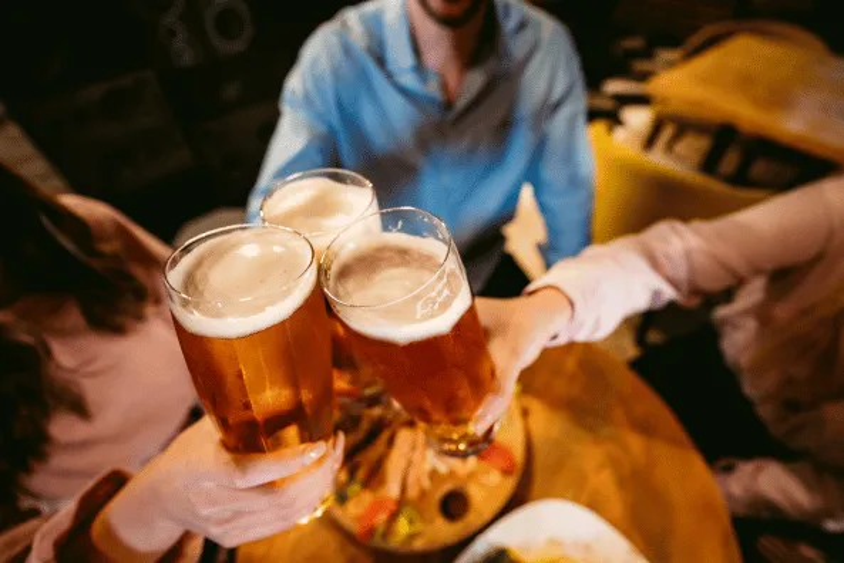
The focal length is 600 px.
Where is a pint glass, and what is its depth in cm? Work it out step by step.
Location: (414, 322)
Opposite edges: (366, 219), (474, 452)
Size in the image = √((474 - 366)² + (452 - 219)²) = 257 px
Actual size ≈ 14.9 cm
Distance = focal length · actual size / size in the image = 600 · 14.9 / 257 = 34.8 cm
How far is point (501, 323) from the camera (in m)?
0.438
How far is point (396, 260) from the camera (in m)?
0.356
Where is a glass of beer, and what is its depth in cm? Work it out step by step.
Location: (254, 336)
Opposite edges: (225, 228), (285, 447)
Size in the image = √((285 - 225)² + (447 - 228)²) = 227 px
Actual size ≈ 12.1 cm
Distance = focal length · actual size / size in the image = 600 · 12.1 / 227 = 32.0 cm
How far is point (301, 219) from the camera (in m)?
0.409
